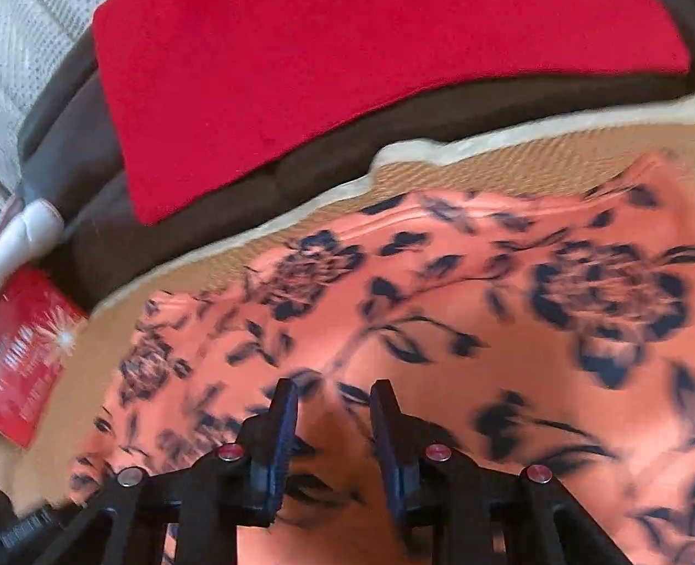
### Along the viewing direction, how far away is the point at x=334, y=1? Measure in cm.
I'd say 30.3cm.

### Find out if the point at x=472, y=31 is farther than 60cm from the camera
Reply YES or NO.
NO.

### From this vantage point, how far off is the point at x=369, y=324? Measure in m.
That's 0.171m.

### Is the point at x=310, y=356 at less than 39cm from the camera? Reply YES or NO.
YES.

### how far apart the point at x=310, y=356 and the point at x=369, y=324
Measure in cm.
roughly 3.4cm

